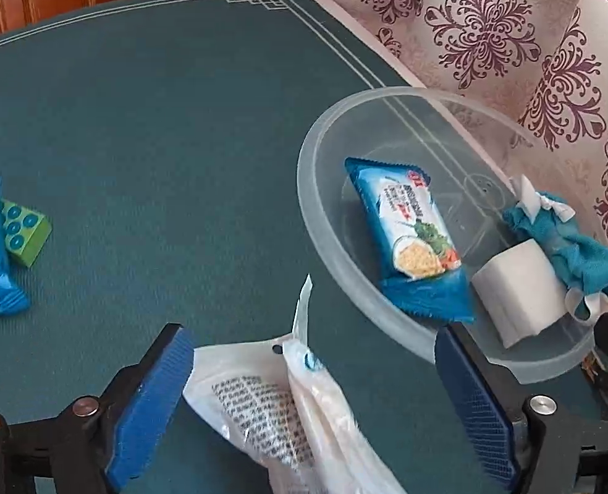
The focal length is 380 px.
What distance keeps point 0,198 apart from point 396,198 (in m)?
0.244

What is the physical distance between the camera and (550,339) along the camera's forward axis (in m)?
0.186

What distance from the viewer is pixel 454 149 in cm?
28.8

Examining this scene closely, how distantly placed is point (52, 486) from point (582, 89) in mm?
418

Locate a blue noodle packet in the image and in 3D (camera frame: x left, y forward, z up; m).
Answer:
[407,242], at (-0.055, 0.197, 0.002)

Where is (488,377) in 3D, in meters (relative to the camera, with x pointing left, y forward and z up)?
(-0.044, 0.081, -0.032)

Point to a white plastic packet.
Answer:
(308, 459)

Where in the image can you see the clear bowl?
[333, 224]

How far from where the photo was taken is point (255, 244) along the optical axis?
21.1 cm

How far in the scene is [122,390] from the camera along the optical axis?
3.10 inches

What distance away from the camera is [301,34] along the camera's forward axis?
363mm

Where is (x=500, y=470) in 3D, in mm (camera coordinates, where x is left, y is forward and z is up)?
(-41, 63, -48)

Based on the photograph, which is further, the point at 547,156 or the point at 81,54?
the point at 81,54

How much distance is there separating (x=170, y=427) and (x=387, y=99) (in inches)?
9.88

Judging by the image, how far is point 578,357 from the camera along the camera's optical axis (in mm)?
158

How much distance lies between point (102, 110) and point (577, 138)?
1.258 ft

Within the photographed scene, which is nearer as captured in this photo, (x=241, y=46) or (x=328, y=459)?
(x=328, y=459)

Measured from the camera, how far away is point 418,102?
27.1cm

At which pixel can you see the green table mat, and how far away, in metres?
(129, 137), 0.243 metres

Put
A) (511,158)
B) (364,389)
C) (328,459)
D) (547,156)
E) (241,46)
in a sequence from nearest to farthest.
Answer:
1. (328,459)
2. (364,389)
3. (547,156)
4. (511,158)
5. (241,46)

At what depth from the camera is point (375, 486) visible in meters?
0.115

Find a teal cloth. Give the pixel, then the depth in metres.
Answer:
(568, 242), 0.197 metres

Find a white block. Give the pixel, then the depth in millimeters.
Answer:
(518,285), 186 millimeters
